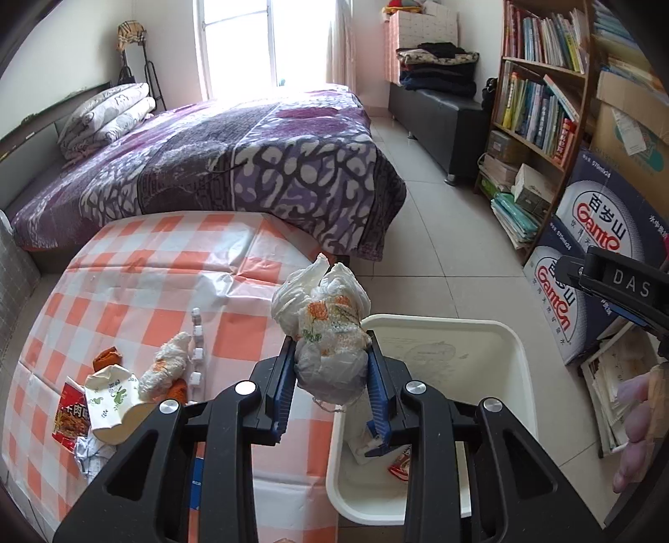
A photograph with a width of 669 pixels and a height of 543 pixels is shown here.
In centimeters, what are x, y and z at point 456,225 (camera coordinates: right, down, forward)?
(46.5, -18.7, 84.9)

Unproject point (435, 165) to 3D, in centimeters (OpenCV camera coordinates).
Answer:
(57.8, -61.1, 123.6)

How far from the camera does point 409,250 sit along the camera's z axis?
75.5 cm

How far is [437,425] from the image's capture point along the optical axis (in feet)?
0.19

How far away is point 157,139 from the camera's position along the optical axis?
2.111ft

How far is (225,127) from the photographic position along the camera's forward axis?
1.855 feet

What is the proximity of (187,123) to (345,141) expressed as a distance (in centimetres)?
78.7

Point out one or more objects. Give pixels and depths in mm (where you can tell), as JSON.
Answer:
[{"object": "orange-checked table", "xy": [138, 292], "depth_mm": 307}, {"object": "red snack packet", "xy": [70, 417]}, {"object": "crumpled tissue", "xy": [167, 363], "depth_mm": 215}, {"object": "paper cup", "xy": [112, 401]}, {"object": "white bin", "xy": [514, 359], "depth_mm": 245}, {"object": "purple bed", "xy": [234, 166], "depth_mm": 446}]

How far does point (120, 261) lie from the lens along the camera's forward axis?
0.34 meters

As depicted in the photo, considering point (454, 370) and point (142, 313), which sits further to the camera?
point (454, 370)

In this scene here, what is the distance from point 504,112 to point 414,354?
1.01 m

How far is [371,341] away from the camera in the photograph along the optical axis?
106 millimetres

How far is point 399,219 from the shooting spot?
0.87 m

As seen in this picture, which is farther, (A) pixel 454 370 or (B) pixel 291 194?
(B) pixel 291 194

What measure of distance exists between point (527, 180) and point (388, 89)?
1.88m

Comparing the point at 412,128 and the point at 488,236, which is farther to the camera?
the point at 412,128

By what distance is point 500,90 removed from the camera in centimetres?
64.6

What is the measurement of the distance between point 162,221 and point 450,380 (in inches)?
24.13
